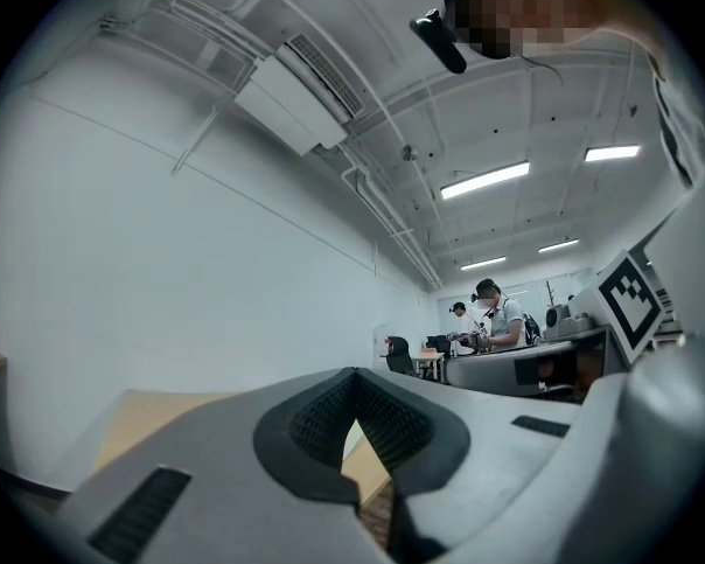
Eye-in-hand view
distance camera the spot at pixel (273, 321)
Around 126.7 centimeters.
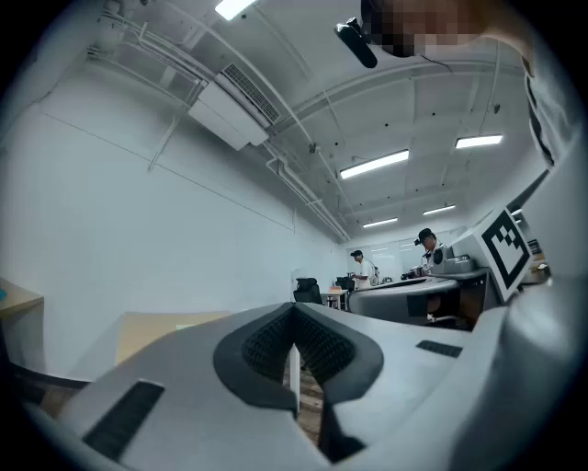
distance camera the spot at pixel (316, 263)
Around 371.9 centimeters.
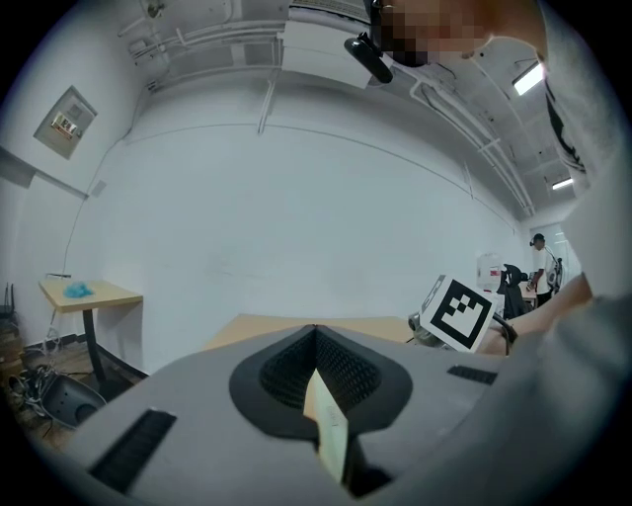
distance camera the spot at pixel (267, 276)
Around 85.3 centimeters.
